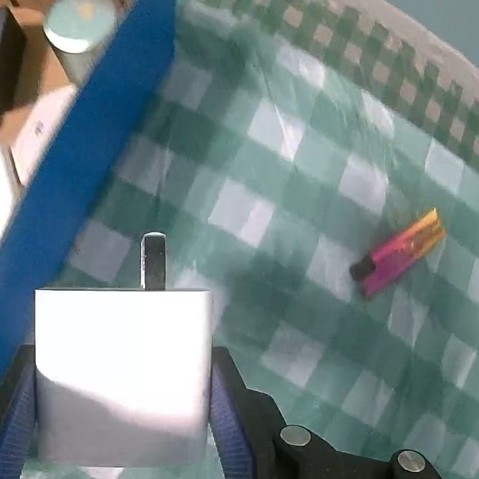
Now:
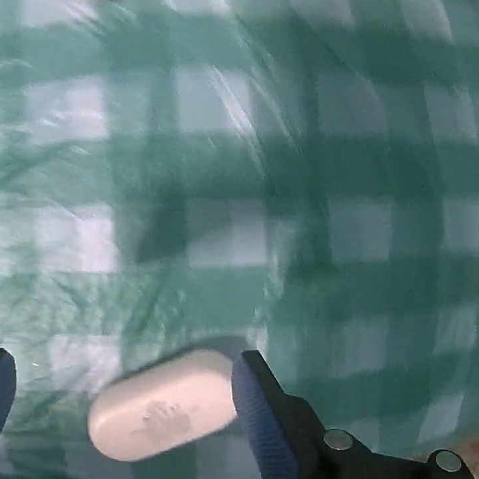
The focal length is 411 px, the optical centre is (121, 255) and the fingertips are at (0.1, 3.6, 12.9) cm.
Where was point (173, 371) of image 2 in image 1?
out of view
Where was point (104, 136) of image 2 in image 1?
[302, 386]
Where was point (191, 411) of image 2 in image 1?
out of view
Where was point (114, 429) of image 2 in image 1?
out of view
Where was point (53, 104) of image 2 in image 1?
[291, 348]
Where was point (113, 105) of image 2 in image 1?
[319, 368]
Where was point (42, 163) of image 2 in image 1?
[258, 379]
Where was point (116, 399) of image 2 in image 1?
out of view
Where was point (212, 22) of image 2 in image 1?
[400, 349]
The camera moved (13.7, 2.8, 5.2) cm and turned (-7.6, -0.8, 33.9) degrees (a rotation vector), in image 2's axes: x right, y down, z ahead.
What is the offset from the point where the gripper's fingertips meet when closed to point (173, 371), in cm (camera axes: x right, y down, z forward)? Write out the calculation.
Match in image 1: out of view, so can't triangulate
Depth ≈ 16.4 cm
Right of the camera ≈ 2.1 cm
Down from the camera ≈ 4.8 cm
From the fingertips = (right, down, depth) - fingertips = (2.1, 4.8, 16.4) - (0.1, 3.6, 12.9) = (2.0, 1.2, 3.5) cm
If I closed now, would that point be between the fingertips? no
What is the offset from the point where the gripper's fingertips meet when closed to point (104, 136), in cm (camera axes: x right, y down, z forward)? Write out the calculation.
Match in image 1: (302, 386)
Lens distortion: too large to triangulate
Depth ≈ 17.2 cm
Right of the camera ≈ -0.8 cm
Down from the camera ≈ -5.2 cm
From the fingertips = (right, down, depth) - fingertips = (-0.8, -5.2, 17.2) - (0.1, 3.6, 12.9) = (-0.9, -8.8, 4.3) cm
If I closed now, would that point be between the fingertips? no
